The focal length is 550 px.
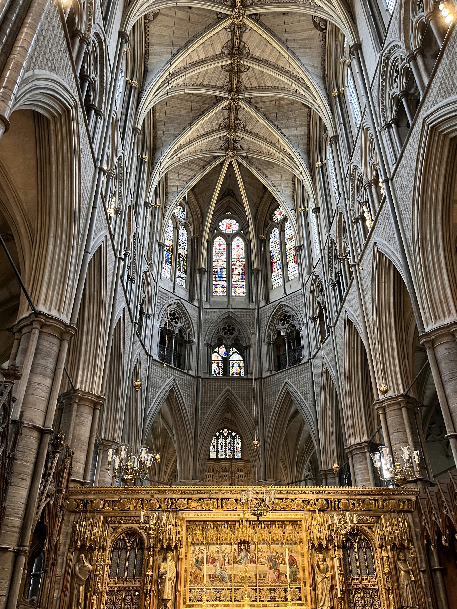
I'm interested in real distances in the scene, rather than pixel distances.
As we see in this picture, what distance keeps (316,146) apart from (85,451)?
17266 mm

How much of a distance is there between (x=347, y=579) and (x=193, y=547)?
3167mm

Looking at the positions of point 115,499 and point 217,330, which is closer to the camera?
point 115,499

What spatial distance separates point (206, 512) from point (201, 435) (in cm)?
1317

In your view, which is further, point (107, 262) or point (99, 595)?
point (107, 262)

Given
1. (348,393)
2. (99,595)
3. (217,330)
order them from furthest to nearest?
(217,330) > (348,393) > (99,595)

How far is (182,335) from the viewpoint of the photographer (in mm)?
27006

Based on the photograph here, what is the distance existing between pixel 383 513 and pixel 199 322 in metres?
17.0

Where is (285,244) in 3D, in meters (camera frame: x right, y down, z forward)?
(3.06, -3.23, 29.26)

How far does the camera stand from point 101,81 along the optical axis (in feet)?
49.8

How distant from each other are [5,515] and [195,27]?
65.1 ft

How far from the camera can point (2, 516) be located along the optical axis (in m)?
9.16

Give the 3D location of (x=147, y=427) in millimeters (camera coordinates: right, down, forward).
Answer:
(-3282, 5006, 22534)

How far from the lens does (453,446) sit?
1086 cm

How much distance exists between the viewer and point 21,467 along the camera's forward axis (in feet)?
32.6

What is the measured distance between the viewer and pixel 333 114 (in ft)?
70.7

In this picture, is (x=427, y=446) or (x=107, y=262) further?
(x=427, y=446)

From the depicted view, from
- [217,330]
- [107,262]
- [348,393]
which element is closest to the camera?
[107,262]

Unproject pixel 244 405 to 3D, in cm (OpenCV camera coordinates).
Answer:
(75, 470, 2569)

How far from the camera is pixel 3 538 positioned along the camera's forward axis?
9.34 m

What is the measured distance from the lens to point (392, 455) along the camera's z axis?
14.2 m

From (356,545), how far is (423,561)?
133 centimetres

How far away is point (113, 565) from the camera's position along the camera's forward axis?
1118 cm
